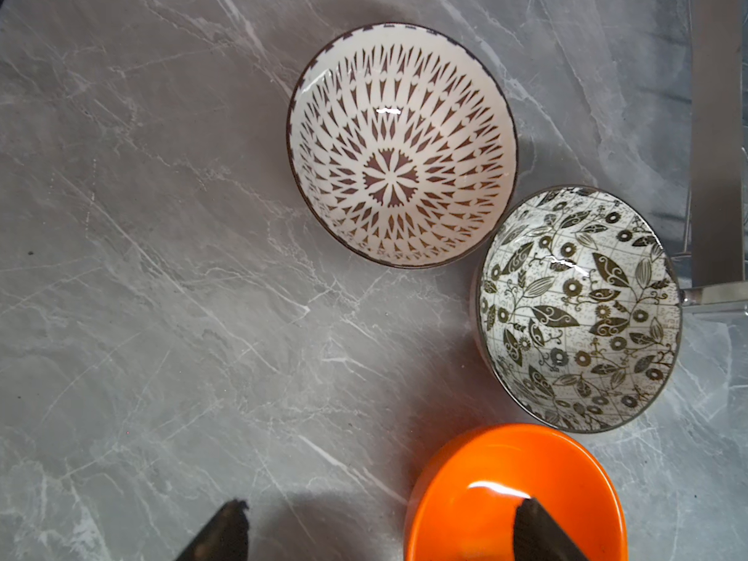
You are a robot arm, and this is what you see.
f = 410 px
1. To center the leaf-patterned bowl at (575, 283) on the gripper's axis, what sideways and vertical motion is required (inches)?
To center the leaf-patterned bowl at (575, 283) on the tool axis, the gripper moves 4.7 inches to the right and 1.0 inches down.
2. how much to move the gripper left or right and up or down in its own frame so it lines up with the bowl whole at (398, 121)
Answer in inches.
The in-plane displacement from the gripper axis to the bowl whole at (398, 121) amounts to 0.3 inches to the right and 2.4 inches up.
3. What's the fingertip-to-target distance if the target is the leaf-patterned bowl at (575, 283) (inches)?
Distance from the claw tips to the leaf-patterned bowl at (575, 283) is estimated at 8.2 inches.
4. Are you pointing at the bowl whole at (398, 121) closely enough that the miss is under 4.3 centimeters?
No.
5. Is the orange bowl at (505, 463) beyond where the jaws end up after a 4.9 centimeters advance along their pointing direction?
Yes.
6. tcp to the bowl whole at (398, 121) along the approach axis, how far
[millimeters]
In the pointing direction, the distance still to close between the jaws and the bowl whole at (398, 121) is 192 millimeters.
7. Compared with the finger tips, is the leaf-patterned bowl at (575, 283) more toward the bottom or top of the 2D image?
The leaf-patterned bowl at (575, 283) is nearer the top of the 2D image than the finger tips.
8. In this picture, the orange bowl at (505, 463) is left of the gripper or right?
Aligning the TCP with the orange bowl at (505, 463) requires a shift to the right.
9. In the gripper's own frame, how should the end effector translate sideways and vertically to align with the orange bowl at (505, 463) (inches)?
To center the orange bowl at (505, 463) on the tool axis, the gripper moves 2.5 inches to the right and 3.4 inches down.
